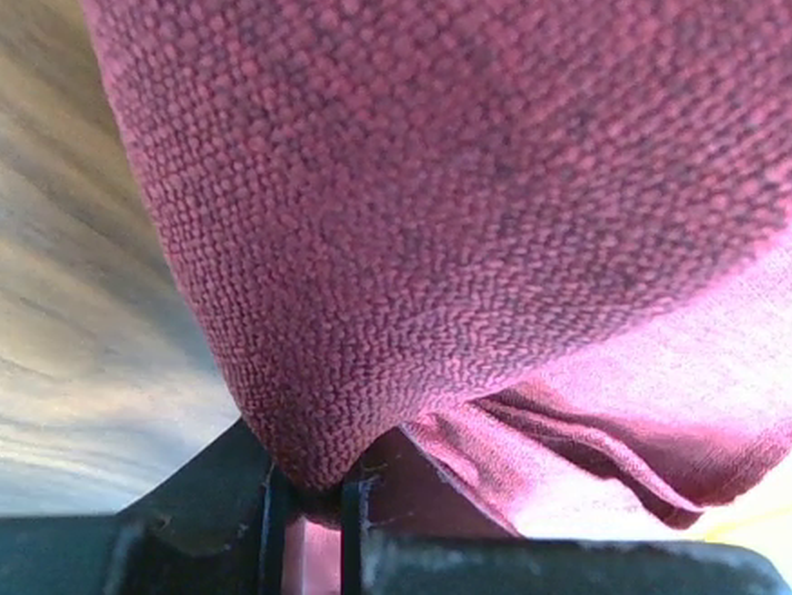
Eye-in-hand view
### teleop check: sideways distance from claw to the cloth at column 481, row 98 (centimetres)?
1.9 right

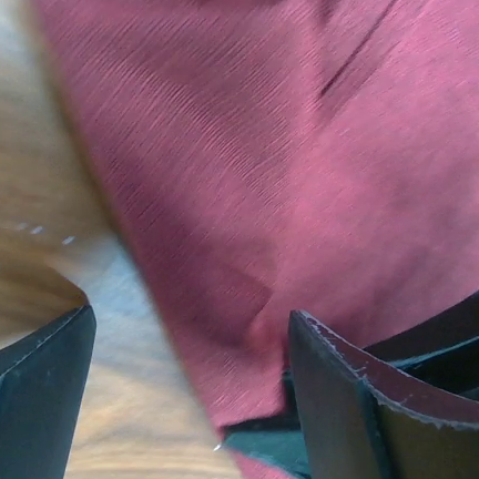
### teleop check: sideways distance from claw to the dark red cloth napkin at column 335, row 150 (centimetres)?
5.4 right

